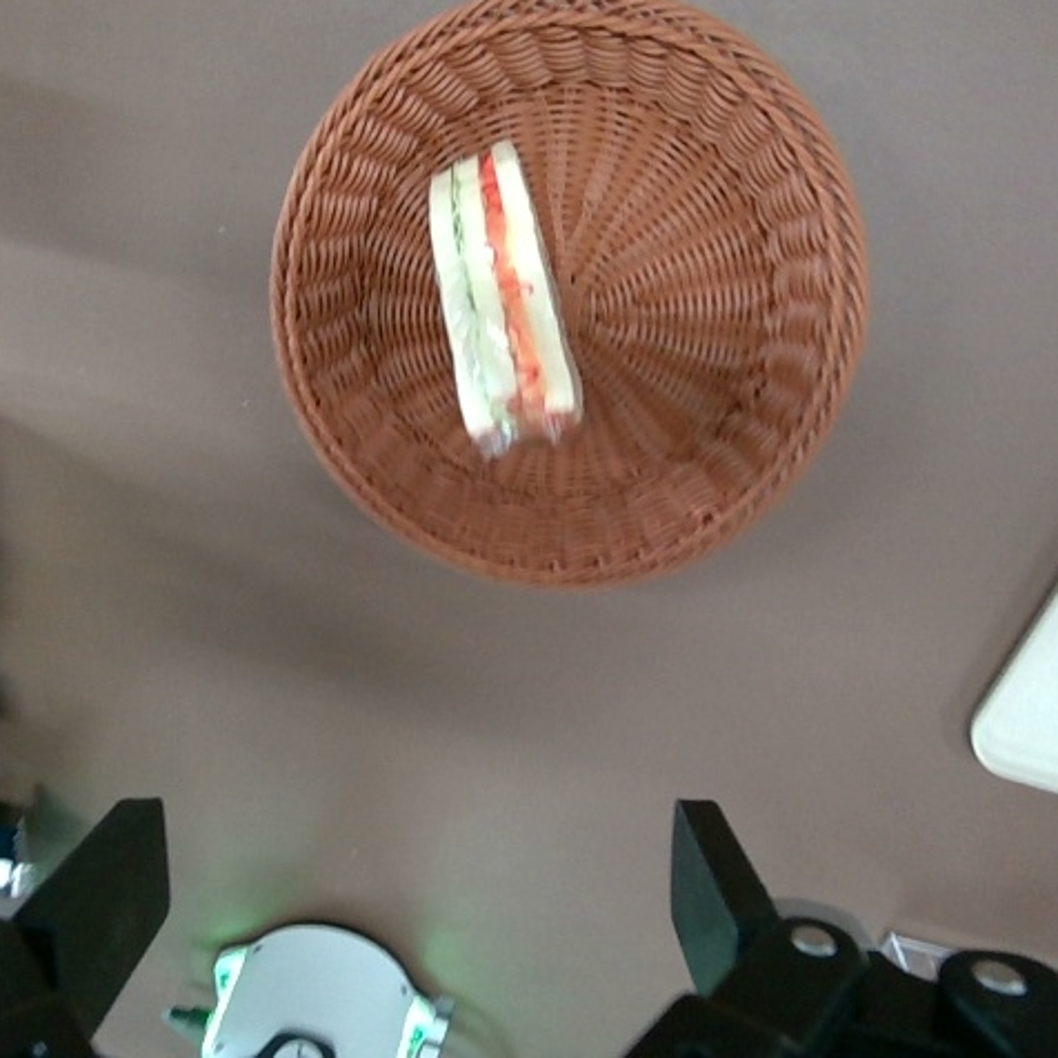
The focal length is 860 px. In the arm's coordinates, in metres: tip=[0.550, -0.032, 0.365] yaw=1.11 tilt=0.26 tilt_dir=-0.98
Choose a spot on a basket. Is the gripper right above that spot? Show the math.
Basket: at (694, 201)
Spot straight below the gripper: (546, 387)
Error right in the image ≈ 0.074 m
Error up in the image ≈ 0.100 m
Image right, in the arm's axes = (cos(yaw), sin(yaw)) = (cos(1.11), sin(1.11)) = (0.445, 0.896)
Image up, in the arm's axes = (-sin(yaw), cos(yaw)) = (-0.896, 0.445)
Move = error right × image right + error up × image up = 0.074 × (0.445, 0.896) + 0.100 × (-0.896, 0.445) = (-0.057, 0.111) m
New position = tip + move = (0.550, -0.032) + (-0.057, 0.111) = (0.493, 0.079) m
Distance to move = √((-0.057)² + 0.111²) = 0.125 m
Lined up (within 0.02 m)? 0.125 ≥ 0.02, so no
